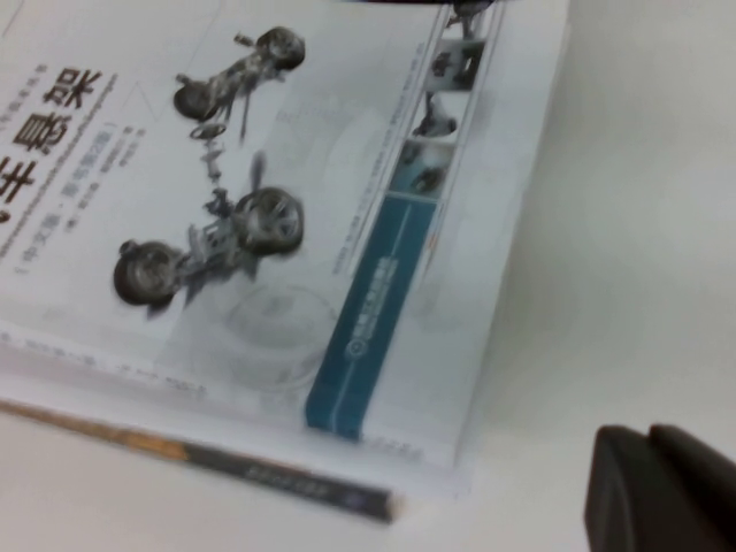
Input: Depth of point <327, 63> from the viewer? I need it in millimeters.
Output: Point <327, 63> sits about 306mm away.
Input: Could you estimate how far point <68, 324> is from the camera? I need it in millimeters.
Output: About 260mm.
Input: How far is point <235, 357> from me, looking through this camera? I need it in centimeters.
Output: About 24.6cm.
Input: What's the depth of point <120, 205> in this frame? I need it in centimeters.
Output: Its depth is about 28.1cm.
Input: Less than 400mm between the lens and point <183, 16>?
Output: yep
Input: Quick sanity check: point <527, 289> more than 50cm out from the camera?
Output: nope
